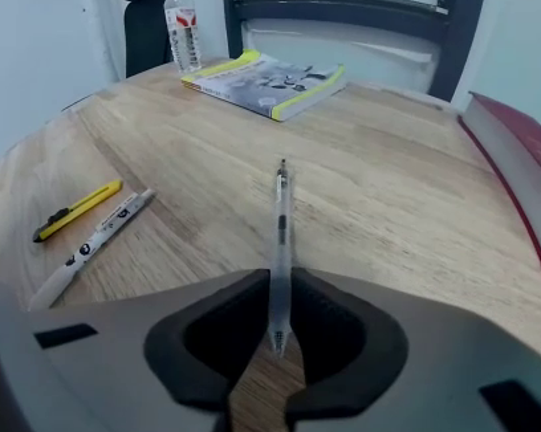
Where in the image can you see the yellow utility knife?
(77,210)

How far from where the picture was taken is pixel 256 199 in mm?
158

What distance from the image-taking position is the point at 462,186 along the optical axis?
0.495 feet

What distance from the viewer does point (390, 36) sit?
1.390 ft

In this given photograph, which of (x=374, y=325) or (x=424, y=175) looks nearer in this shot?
(x=374, y=325)

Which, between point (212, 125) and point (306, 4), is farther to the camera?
point (306, 4)

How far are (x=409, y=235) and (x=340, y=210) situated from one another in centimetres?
5.5

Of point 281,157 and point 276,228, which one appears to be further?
point 281,157

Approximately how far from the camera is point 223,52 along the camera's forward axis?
2.503ft

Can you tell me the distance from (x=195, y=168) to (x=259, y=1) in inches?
35.87

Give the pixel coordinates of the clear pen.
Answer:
(281, 232)

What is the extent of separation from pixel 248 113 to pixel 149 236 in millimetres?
194

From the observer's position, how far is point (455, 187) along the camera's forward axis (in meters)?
0.151

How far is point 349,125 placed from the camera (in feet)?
0.713

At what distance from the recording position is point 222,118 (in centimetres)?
23.8

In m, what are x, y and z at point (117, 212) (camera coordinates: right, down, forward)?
(-0.121, 0.003, 0.139)

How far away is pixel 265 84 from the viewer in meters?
0.270

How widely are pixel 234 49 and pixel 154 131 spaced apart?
0.891 m

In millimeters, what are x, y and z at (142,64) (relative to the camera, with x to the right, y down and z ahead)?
(-563, -607, 608)

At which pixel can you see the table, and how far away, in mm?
(418, 219), 137 mm
